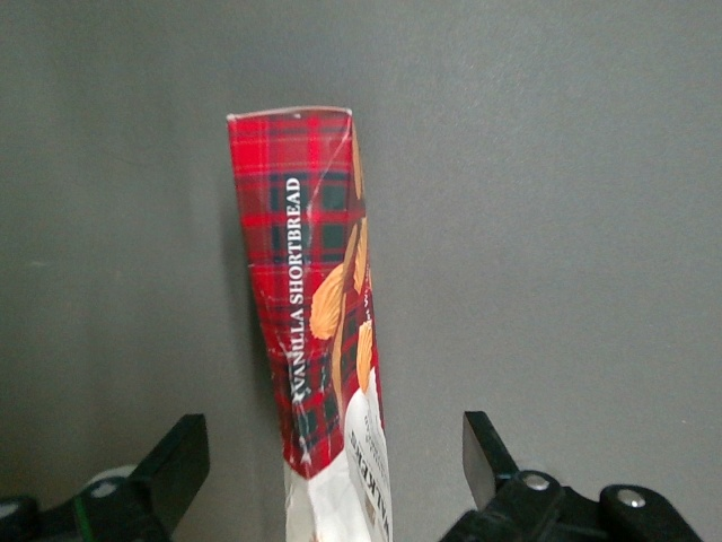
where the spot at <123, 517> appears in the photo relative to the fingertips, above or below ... below
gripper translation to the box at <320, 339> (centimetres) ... 0.2 left / 3.4 up / 1.3 back
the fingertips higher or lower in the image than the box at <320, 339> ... lower
